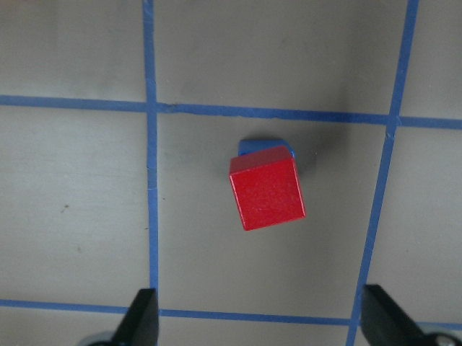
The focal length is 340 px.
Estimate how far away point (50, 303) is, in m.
0.395
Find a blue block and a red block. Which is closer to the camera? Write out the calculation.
Blue block: at (249, 145), depth ≈ 32.2 cm
Red block: at (263, 176), depth ≈ 25.1 cm
Comparison: 25.1 < 32.2
Answer: red block
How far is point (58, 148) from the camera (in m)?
0.340
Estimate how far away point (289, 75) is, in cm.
31.7
